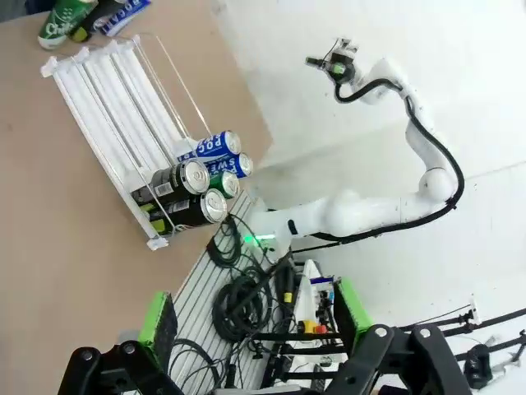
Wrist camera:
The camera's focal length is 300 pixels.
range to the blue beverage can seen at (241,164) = 57.3 centimeters
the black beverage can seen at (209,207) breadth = 4.3 centimeters
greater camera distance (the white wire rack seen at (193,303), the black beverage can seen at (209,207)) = The white wire rack
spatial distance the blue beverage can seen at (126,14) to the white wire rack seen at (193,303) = 70.8 centimeters
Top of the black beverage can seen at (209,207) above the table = 14.8 centimeters
